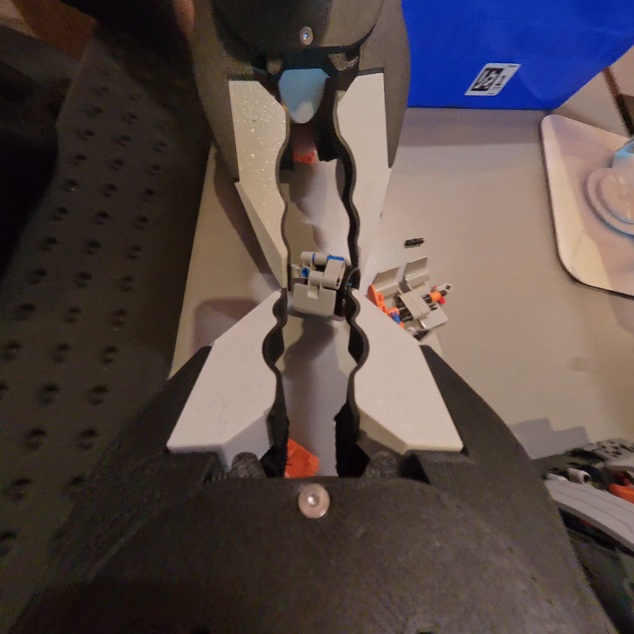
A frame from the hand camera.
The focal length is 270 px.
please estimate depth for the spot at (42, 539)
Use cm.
12.3 cm
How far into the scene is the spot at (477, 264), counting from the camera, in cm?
24.3 cm
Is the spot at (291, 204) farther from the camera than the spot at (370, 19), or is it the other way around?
the spot at (291, 204)
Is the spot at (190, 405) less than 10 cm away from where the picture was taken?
yep
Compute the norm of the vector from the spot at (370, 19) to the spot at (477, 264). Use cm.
19.6 cm
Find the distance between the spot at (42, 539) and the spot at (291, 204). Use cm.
24.6 cm
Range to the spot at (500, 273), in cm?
24.5 cm
